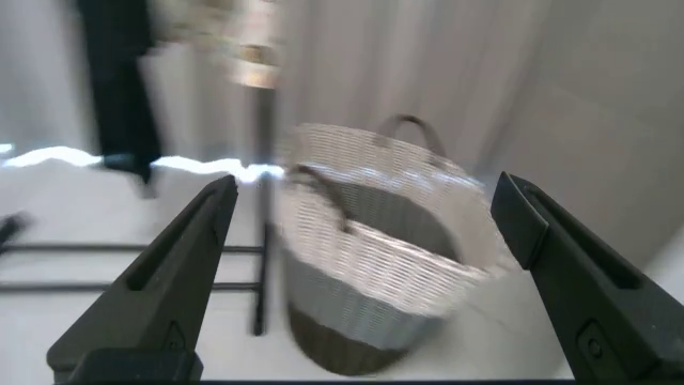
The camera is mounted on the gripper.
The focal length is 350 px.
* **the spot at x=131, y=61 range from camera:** 58.9 centimeters
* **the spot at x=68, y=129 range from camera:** 136.2 centimeters
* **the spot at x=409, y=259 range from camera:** 52.0 centimeters
